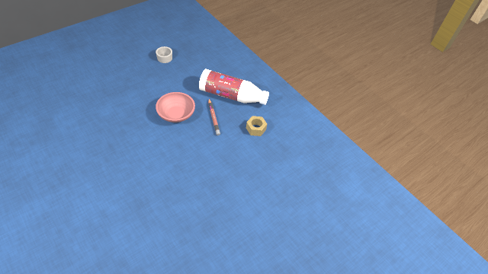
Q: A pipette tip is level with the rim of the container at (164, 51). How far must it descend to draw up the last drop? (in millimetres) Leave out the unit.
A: 18
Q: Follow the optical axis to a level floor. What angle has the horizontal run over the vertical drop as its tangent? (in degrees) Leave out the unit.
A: 38
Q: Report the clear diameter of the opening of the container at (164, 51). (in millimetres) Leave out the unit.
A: 33
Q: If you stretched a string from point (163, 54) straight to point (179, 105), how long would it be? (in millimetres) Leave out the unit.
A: 182
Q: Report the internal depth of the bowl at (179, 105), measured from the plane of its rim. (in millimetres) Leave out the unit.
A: 21
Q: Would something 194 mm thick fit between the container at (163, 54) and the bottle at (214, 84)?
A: No.
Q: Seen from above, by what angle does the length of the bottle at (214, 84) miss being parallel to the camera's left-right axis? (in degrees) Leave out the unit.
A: 19
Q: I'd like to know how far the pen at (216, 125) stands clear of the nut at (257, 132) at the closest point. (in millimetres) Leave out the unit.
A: 59
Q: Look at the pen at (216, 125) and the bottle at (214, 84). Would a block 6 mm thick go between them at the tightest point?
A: Yes.
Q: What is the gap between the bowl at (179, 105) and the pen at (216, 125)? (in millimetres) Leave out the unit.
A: 36
